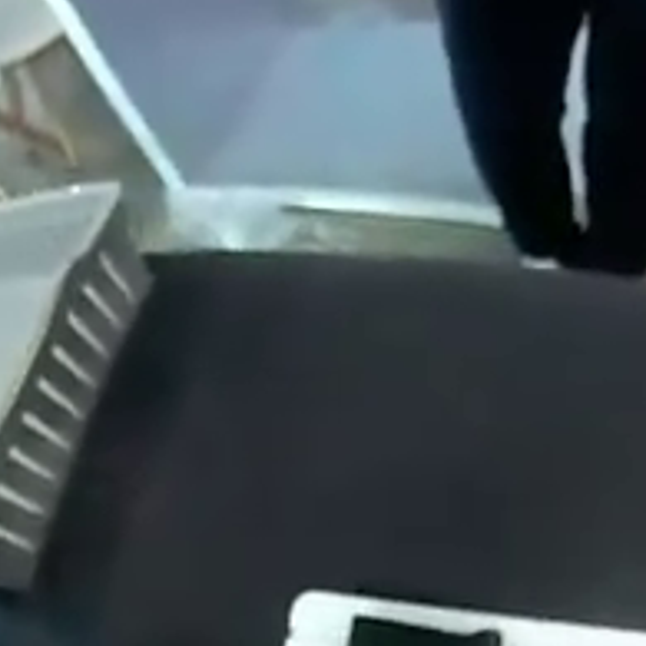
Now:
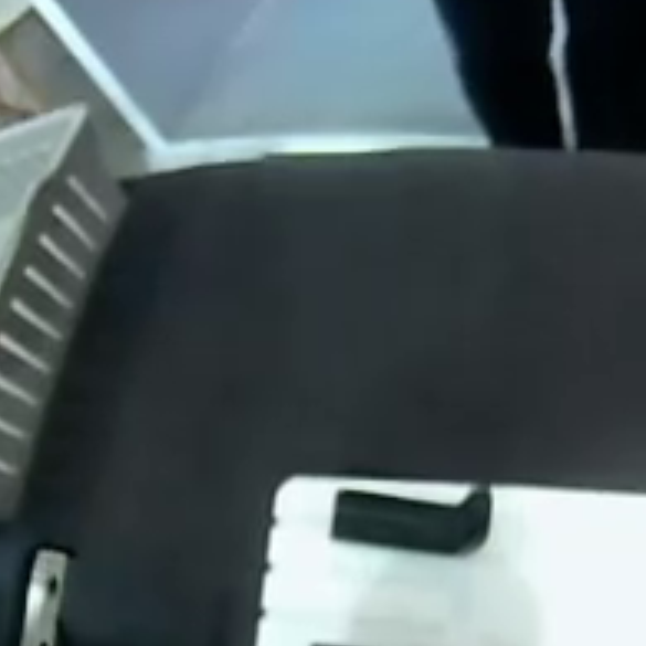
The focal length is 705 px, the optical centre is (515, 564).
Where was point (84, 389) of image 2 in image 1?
[104, 470]
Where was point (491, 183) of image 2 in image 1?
[506, 304]
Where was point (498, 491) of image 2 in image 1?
[505, 625]
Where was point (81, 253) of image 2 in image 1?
[106, 332]
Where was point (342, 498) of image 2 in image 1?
[359, 623]
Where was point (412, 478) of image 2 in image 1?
[422, 602]
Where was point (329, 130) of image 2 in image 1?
[347, 189]
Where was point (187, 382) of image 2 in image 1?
[206, 480]
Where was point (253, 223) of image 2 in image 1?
[276, 322]
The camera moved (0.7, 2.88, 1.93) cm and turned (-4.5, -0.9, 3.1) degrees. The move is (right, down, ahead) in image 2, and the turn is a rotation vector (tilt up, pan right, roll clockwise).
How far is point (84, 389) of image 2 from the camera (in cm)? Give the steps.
Match in image 1: (104, 470)
Lens distortion: too large to triangulate
Depth by eye ≈ 31.7 cm
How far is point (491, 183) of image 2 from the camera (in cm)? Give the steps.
Match in image 1: (506, 304)
Lens distortion: too large to triangulate
Depth by eye ≈ 31.0 cm
